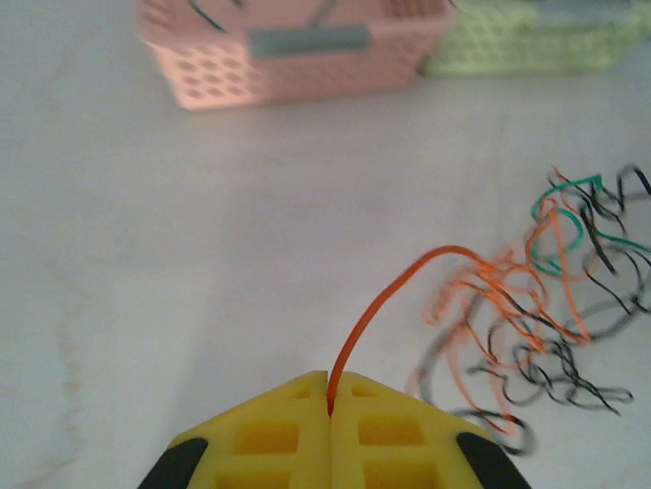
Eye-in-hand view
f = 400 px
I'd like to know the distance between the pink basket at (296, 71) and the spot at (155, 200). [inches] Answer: 5.5 in
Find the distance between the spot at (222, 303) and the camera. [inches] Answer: 11.0 in
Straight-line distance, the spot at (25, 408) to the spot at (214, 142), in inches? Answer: 8.6 in
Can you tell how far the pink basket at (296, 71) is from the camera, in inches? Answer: 11.4 in
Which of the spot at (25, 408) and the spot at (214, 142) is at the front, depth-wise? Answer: the spot at (25, 408)
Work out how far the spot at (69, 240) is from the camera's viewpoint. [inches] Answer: 11.0 in
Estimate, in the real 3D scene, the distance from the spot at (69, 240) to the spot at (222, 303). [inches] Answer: 4.6 in
